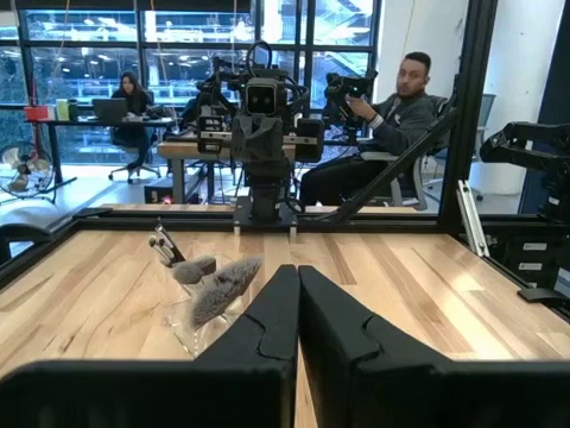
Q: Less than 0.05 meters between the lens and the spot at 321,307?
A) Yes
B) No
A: B
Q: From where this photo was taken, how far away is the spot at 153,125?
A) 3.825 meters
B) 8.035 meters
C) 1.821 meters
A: A
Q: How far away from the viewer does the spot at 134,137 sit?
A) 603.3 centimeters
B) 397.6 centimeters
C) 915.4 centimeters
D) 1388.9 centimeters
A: B
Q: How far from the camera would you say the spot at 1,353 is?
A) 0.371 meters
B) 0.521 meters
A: A
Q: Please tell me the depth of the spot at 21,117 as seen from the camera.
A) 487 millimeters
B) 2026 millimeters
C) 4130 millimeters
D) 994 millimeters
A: C
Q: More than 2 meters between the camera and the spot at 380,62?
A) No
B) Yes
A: B
